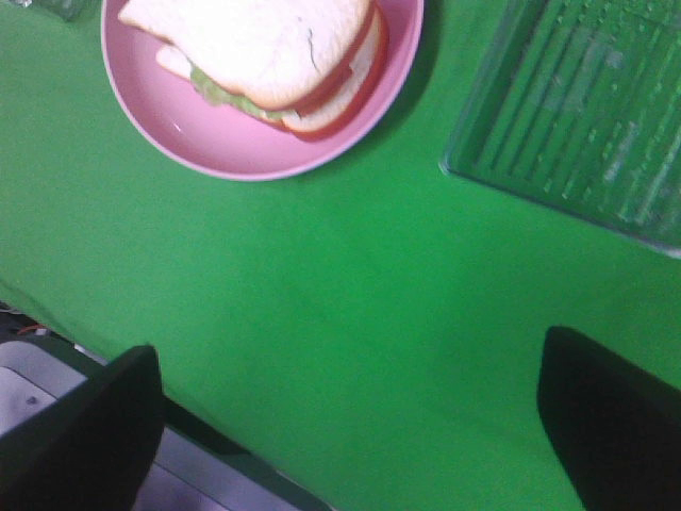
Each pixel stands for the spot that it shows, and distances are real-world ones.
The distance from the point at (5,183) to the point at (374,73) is 0.290 m.
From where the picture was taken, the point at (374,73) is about 0.320 m away.
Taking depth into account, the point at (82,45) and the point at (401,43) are 0.236 m apart.
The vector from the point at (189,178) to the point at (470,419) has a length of 0.244 m.
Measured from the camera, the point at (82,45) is 0.392 m away.
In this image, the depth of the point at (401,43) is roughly 0.326 m.
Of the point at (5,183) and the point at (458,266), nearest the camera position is the point at (458,266).
